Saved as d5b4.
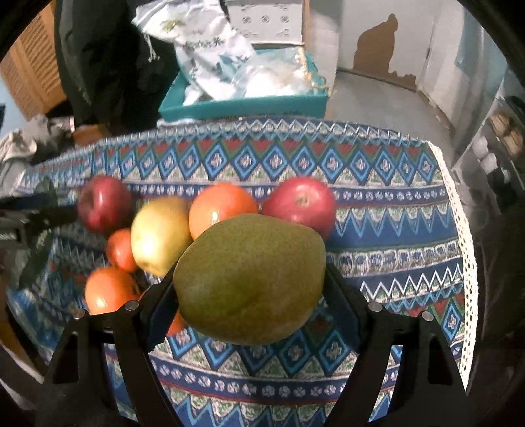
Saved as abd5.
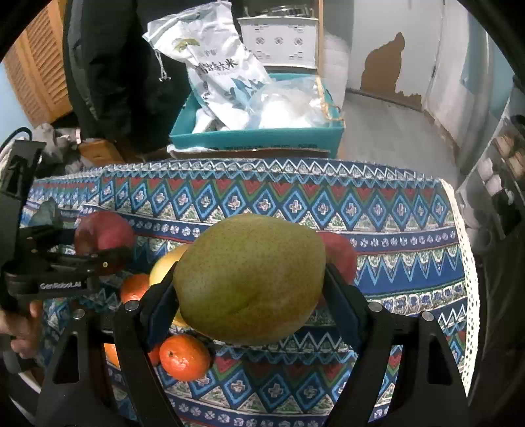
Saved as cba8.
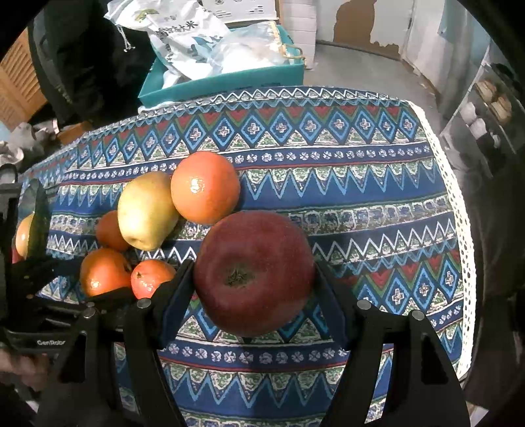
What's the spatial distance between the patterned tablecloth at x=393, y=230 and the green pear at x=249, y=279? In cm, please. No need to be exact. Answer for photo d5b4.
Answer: 19 centimetres.
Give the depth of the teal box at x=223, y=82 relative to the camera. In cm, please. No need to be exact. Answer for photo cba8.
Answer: 33 centimetres.
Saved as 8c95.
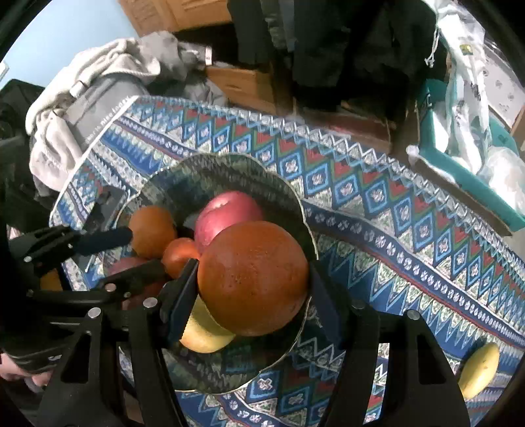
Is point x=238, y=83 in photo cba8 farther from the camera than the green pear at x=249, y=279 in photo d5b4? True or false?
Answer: True.
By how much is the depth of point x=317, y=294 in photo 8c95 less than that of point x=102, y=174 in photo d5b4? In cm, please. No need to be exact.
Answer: 16 centimetres.
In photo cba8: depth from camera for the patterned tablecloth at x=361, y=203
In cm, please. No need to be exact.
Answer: 19 centimetres.
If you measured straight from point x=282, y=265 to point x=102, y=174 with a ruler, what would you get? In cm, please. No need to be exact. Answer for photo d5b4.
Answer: 32 centimetres.
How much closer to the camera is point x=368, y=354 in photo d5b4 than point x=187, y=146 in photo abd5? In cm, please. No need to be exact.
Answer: 34 centimetres.
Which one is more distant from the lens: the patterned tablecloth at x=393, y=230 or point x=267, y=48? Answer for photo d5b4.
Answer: Point x=267, y=48.
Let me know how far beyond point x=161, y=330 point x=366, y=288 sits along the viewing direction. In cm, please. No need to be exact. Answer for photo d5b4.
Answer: 9 centimetres.
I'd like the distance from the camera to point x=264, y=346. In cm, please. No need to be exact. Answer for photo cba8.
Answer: 15 centimetres.
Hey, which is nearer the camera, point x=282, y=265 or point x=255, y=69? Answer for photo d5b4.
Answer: Point x=282, y=265.
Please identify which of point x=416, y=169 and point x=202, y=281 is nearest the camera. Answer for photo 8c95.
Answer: Point x=202, y=281.
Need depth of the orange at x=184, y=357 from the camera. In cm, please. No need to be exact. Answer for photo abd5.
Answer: 13 centimetres.
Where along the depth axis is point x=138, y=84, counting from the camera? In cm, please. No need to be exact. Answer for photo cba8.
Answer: 46 centimetres.
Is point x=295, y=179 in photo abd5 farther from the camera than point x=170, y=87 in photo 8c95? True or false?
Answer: False.
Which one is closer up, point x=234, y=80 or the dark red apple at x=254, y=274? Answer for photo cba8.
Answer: The dark red apple at x=254, y=274.
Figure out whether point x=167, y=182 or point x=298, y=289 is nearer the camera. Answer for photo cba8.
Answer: Point x=298, y=289.
